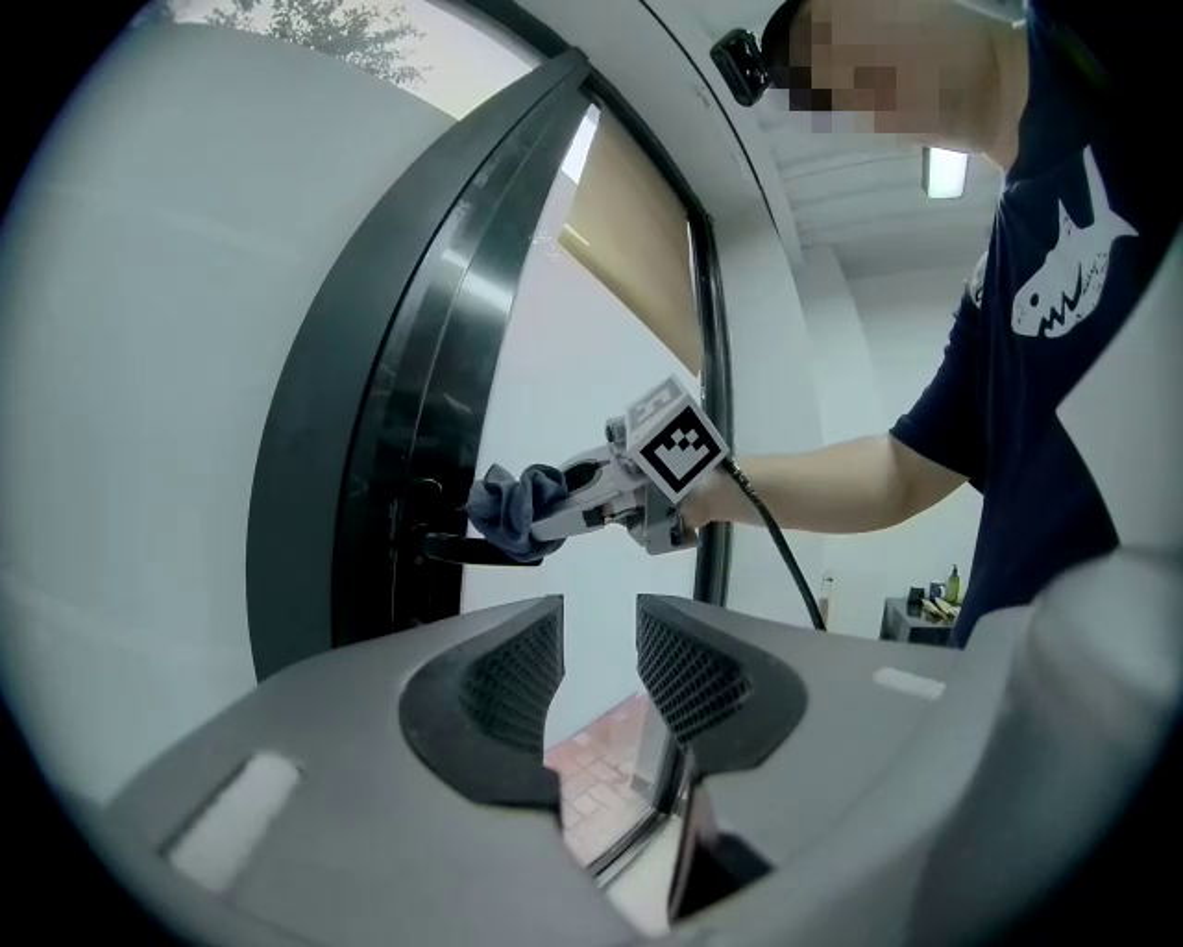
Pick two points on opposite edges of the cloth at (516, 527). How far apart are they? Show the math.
True span ≈ 7.0 cm
Opposite edges: (516, 479), (516, 559)
Span in the image = 559 - 479 = 80 px
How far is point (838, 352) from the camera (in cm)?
104.4
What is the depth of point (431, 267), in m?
0.208
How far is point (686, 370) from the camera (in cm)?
74.3
